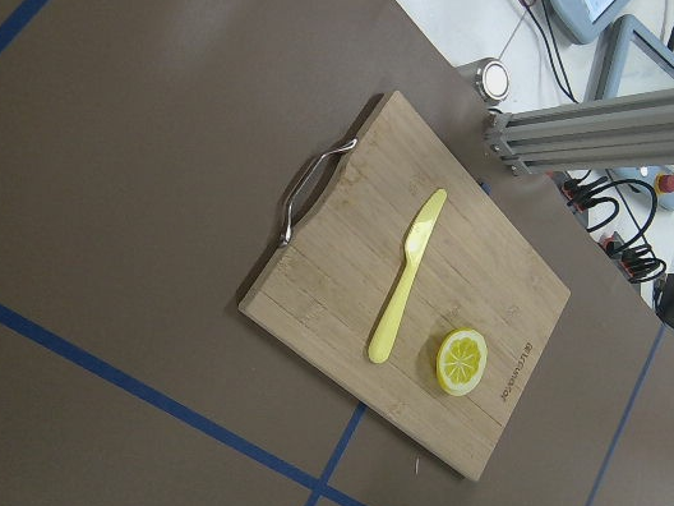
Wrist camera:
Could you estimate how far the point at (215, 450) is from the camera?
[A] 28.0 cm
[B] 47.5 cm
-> B
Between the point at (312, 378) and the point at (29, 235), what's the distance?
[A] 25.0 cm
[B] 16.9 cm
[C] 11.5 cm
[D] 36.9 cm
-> A
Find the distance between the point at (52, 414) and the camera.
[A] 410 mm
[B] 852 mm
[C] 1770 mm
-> A
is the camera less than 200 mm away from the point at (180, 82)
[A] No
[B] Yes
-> A
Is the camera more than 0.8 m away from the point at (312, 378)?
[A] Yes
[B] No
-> B
